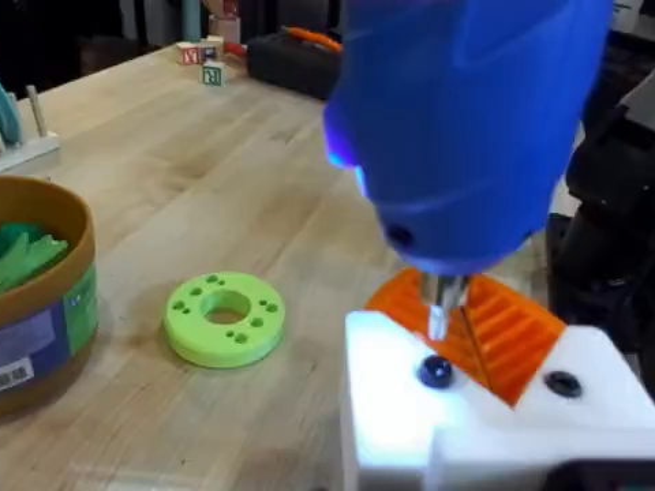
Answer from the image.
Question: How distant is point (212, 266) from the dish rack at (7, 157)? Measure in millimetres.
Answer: 279 mm

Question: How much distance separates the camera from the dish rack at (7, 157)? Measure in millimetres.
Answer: 530 mm

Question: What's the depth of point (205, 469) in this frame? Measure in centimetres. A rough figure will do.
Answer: 29 cm

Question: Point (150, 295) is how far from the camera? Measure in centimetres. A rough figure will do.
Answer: 40 cm

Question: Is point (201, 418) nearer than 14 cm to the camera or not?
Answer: no

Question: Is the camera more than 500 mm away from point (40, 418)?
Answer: no

